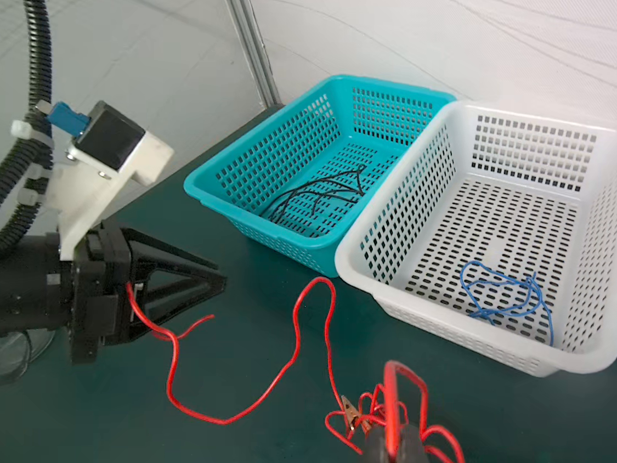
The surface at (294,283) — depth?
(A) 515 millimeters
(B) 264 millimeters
(A)
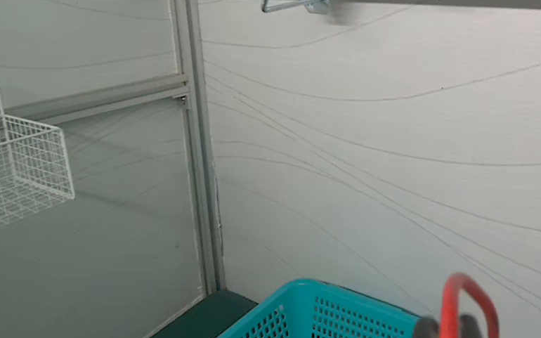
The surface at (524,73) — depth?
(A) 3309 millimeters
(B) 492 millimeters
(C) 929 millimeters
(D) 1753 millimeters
(B)
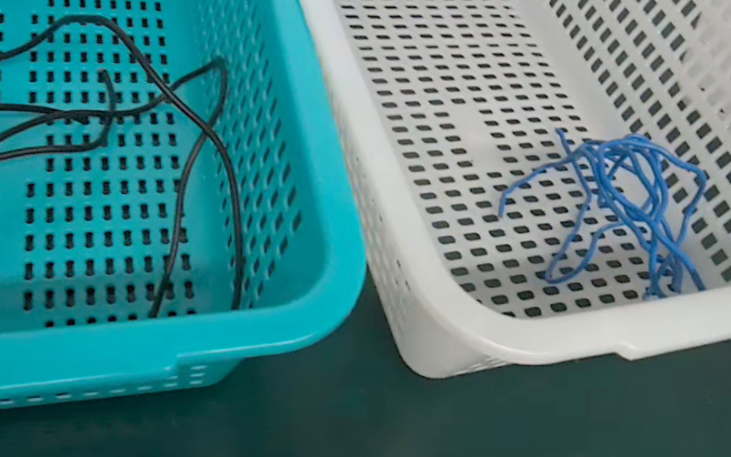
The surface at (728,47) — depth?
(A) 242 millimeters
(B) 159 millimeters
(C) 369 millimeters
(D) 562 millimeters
(C)
